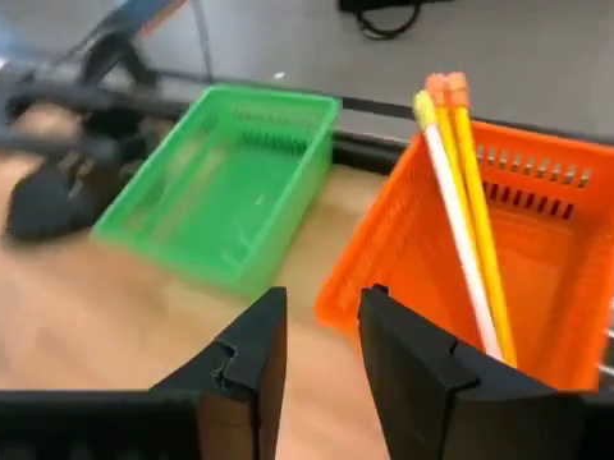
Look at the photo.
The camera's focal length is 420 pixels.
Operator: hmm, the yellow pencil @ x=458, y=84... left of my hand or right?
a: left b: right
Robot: b
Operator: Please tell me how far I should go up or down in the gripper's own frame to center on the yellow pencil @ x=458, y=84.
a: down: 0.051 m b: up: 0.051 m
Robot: b
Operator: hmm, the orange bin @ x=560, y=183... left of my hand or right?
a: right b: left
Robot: a
